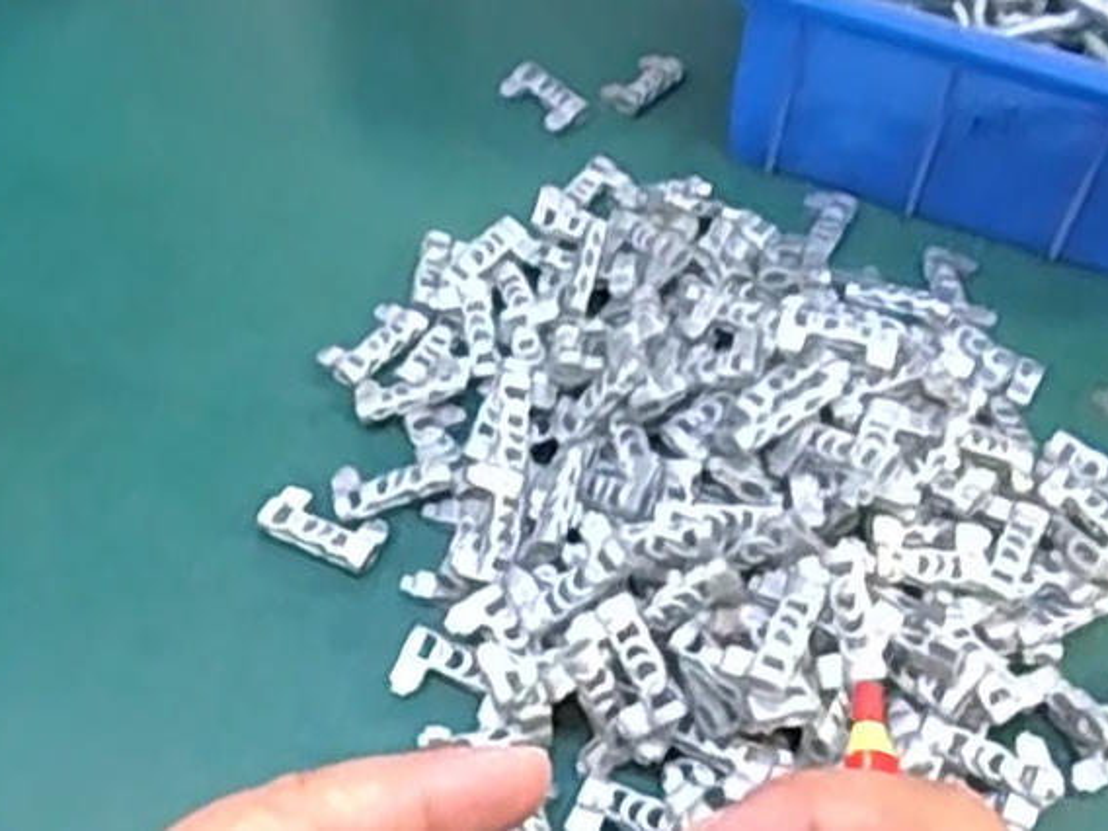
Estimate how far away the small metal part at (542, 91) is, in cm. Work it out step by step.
Opposite edges: (510, 71), (576, 122)
Physical size ~ 2.8 cm
Size in the image = sqrt((576 - 510)**2 + (122 - 71)**2) = 83 px
Focal length ~ 1380 px
Distance = focal length * physical size / size in the image = 1380 * 2.8 / 83 = 46.6 cm
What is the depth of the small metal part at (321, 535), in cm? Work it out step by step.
Opposite edges: (263, 503), (378, 551)
Physical size ~ 3.1 cm
Size in the image = sqrt((378 - 263)**2 + (551 - 503)**2) = 125 px
Distance = focal length * physical size / size in the image = 1380 * 3.1 / 125 = 34.2 cm
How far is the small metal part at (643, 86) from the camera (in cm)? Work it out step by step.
Opposite edges: (612, 108), (679, 59)
Physical size ~ 2.8 cm
Size in the image = sqrt((679 - 612)**2 + (108 - 59)**2) = 83 px
Distance = focal length * physical size / size in the image = 1380 * 2.8 / 83 = 46.6 cm
